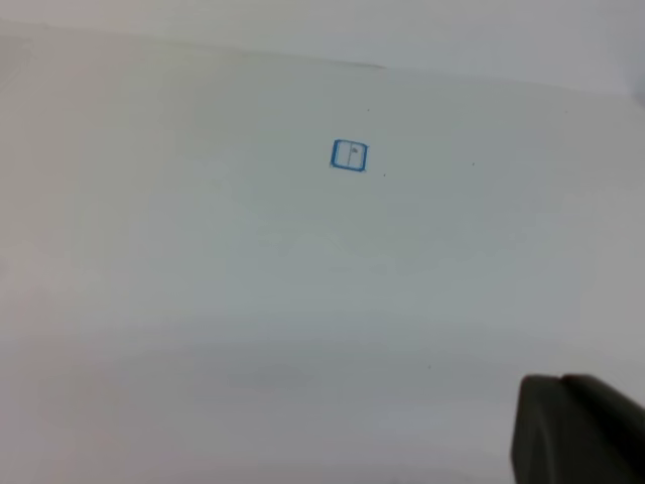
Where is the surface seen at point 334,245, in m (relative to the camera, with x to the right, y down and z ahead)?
(0.012, -0.008, 0.331)

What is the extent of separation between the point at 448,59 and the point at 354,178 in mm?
200

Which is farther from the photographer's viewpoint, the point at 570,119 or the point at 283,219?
the point at 570,119

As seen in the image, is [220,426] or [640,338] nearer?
[220,426]

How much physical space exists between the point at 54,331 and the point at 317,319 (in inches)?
4.48

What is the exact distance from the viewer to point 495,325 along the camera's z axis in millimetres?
303

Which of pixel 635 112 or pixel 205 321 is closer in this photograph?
pixel 205 321

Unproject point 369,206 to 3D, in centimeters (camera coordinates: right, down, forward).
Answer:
(3.4, -3.2, 36.4)

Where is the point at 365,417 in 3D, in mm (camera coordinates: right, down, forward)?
(22, 64, 250)

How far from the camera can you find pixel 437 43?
510 mm

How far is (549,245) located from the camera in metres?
0.36

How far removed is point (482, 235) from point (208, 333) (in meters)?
0.18

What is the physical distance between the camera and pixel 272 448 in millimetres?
233

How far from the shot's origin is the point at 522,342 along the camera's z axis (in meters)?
0.30

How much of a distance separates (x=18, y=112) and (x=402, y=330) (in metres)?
0.28

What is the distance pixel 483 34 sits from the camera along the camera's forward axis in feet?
1.66

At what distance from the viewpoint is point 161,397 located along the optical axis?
241mm

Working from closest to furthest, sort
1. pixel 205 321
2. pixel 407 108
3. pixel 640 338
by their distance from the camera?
pixel 205 321 < pixel 640 338 < pixel 407 108

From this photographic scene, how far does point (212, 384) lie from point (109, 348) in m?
0.05

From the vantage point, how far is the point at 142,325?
0.876 feet

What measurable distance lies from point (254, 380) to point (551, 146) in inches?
12.44

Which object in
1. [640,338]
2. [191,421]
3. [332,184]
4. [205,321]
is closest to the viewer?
[191,421]

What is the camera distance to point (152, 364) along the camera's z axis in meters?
0.25
